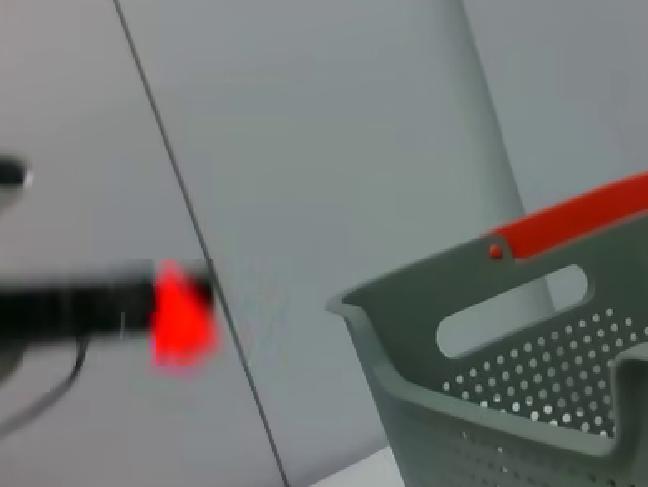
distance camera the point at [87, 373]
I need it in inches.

~33 in.

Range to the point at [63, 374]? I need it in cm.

~83 cm.

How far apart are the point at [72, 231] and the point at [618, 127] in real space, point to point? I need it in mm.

~437 mm.

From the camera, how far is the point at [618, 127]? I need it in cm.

~73 cm.

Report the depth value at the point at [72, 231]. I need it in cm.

~83 cm.

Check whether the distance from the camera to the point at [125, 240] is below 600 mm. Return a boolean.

False

